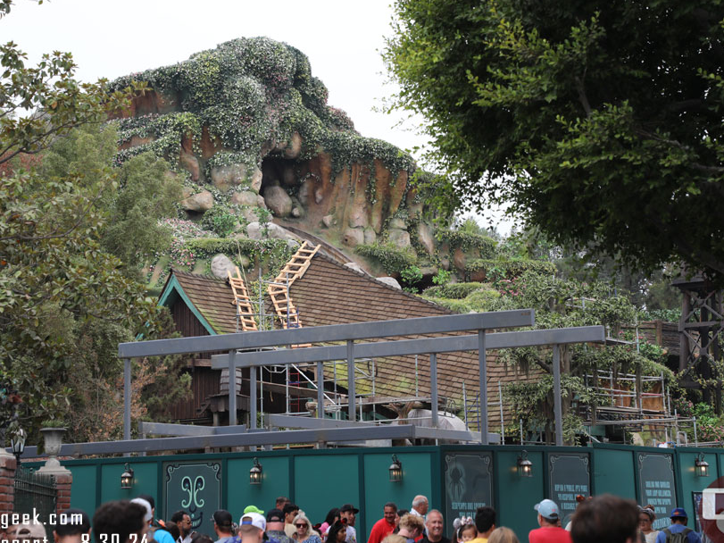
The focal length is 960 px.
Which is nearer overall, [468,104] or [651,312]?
[468,104]

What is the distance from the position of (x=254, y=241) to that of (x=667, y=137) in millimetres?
34819

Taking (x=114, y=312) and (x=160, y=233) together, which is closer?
(x=114, y=312)

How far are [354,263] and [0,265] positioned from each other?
43.7m

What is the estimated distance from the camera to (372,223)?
6405 cm

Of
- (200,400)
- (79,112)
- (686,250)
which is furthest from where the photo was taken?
(200,400)

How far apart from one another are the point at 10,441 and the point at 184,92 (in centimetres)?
4538

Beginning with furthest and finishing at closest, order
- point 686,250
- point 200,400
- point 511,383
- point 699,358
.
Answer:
point 699,358, point 200,400, point 511,383, point 686,250

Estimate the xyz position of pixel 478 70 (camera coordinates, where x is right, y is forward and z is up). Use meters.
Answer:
(1.54, 12.63, 2.65)

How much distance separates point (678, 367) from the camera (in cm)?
4415

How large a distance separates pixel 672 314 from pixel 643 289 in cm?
1941

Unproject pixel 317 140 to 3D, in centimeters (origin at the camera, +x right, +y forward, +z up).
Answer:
(-298, 6377, 874)

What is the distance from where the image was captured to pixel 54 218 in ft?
50.2

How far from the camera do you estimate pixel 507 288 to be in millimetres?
34049

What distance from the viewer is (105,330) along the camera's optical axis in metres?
25.8

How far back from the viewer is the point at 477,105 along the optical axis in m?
12.8

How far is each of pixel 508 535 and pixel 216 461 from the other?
892cm

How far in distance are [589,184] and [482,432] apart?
19.1 feet

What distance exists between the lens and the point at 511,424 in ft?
85.6

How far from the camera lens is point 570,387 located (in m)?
25.5

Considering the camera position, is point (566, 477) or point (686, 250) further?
point (566, 477)

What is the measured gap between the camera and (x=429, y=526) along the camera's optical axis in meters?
10.2

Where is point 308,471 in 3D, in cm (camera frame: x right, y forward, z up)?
(-83, 1483, -309)
